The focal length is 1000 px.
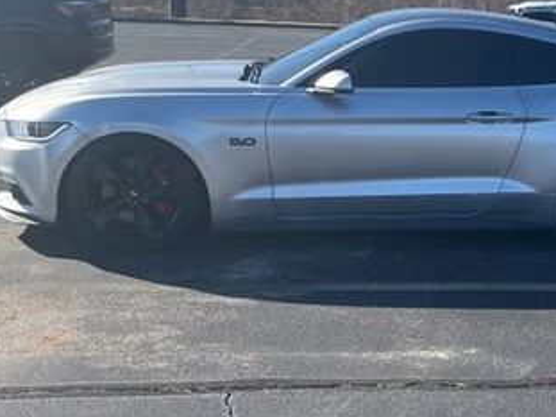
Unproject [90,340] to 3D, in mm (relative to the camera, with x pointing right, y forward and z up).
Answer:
(-815, 4572, -575)

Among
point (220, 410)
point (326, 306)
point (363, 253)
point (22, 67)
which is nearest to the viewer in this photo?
point (220, 410)

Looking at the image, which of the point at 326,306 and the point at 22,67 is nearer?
the point at 326,306

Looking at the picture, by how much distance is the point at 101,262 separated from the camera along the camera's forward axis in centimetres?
575

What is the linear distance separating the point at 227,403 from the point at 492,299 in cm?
168

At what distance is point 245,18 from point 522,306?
3940 cm

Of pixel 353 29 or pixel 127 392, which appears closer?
pixel 127 392

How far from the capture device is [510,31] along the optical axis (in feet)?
19.1

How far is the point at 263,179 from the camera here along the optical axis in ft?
18.4

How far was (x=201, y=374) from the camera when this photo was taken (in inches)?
163

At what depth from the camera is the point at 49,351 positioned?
447 centimetres

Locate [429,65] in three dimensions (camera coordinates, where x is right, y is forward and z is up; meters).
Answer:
(0.88, 5.75, 0.83)

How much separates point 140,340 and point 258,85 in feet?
6.10

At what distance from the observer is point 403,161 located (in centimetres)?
559

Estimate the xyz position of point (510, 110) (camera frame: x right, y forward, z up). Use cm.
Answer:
(132, 559, 56)

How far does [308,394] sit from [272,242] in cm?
223

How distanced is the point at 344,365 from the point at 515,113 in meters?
2.12

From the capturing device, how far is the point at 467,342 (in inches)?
173

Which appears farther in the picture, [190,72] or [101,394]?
[190,72]

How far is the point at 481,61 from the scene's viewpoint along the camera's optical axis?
227 inches

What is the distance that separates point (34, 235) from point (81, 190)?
2.61 feet

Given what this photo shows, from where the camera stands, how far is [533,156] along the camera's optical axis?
5570 millimetres

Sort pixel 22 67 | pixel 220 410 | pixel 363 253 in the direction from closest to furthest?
1. pixel 220 410
2. pixel 363 253
3. pixel 22 67
